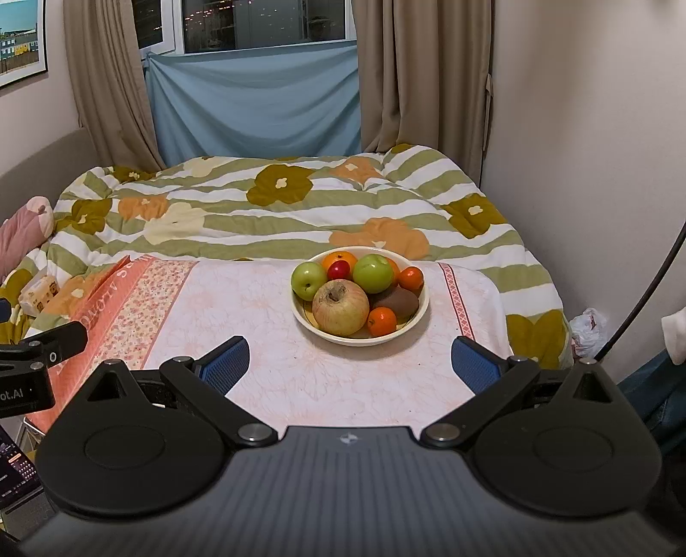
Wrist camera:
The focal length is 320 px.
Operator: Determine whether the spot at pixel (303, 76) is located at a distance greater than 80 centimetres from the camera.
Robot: Yes.
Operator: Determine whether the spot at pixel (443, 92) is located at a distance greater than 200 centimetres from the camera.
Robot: No.
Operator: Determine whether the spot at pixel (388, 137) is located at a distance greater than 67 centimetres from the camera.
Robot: Yes.
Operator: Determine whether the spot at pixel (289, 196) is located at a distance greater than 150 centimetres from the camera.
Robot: No.
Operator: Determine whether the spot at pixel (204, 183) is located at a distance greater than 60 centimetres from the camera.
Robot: Yes.
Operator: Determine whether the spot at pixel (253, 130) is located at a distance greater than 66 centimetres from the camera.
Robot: Yes.
